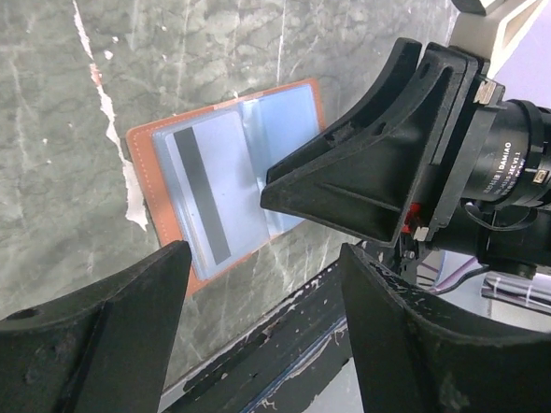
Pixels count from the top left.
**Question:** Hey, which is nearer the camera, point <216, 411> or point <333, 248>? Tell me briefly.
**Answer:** Point <216, 411> is nearer.

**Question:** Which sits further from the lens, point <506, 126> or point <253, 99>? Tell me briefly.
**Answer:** Point <253, 99> is farther.

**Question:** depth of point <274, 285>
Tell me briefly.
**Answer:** Its depth is about 11.3 inches.

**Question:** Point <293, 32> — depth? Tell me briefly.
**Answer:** It's 10.5 inches away.

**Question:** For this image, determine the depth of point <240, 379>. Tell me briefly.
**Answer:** Close to 10.7 inches.

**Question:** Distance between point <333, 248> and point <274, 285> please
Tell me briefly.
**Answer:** Around 3.1 inches, point to point.

